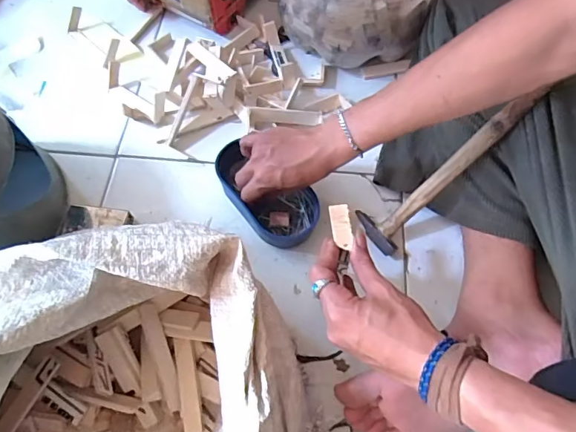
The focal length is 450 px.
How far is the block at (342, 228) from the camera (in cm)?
45.8
